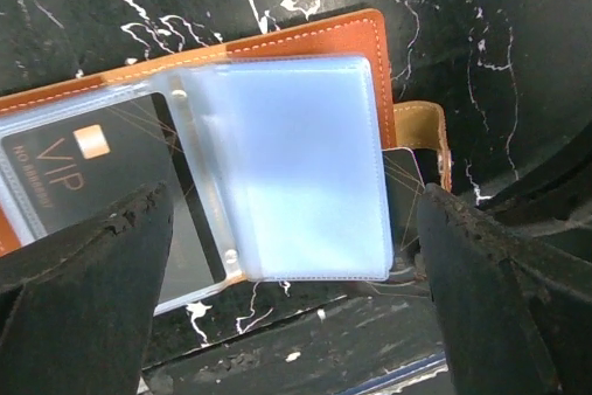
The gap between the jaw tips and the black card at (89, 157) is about 73 mm.
